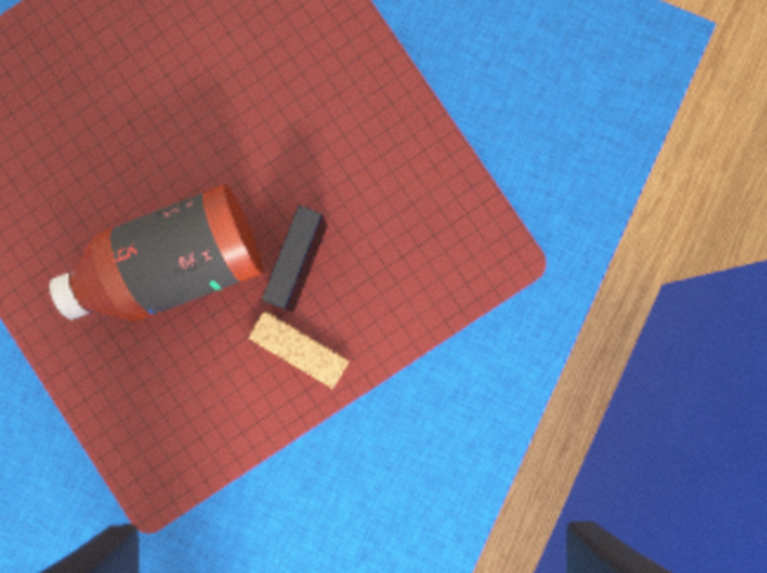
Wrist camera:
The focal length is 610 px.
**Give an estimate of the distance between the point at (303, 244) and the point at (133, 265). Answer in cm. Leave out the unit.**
10.9

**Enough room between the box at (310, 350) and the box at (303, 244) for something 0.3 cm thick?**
yes

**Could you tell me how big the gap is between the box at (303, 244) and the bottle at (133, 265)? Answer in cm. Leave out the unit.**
0.9

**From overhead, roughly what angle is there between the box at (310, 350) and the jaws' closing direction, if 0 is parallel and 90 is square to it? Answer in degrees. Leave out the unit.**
31

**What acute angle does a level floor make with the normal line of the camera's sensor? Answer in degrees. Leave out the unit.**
84

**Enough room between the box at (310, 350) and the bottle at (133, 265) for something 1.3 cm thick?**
yes

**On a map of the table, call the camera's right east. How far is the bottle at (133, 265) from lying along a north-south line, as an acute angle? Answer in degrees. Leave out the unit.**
68

